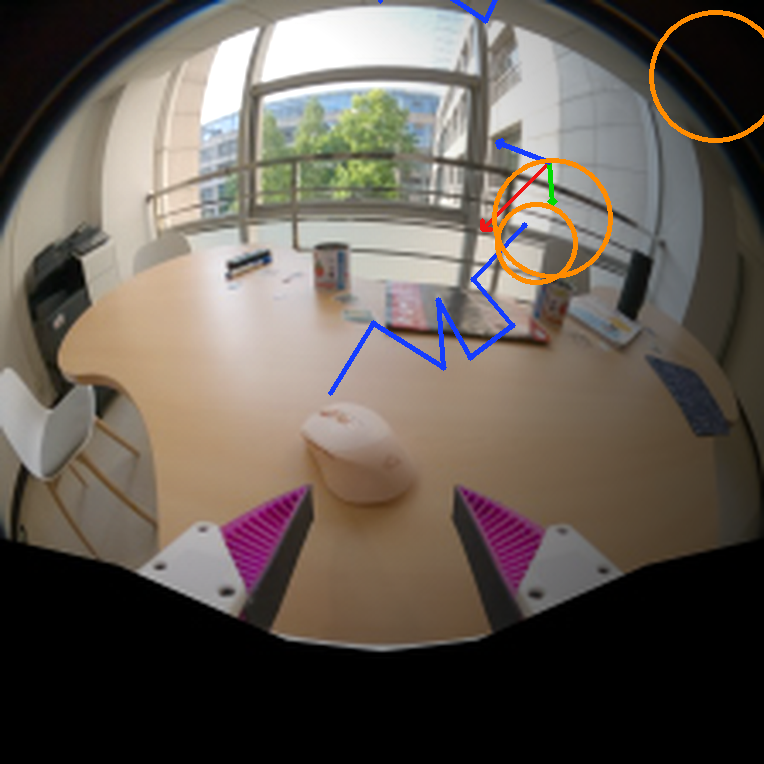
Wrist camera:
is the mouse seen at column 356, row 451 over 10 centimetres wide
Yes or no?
no
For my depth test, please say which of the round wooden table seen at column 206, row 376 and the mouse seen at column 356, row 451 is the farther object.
the round wooden table
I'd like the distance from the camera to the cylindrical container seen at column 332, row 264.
52.3 centimetres
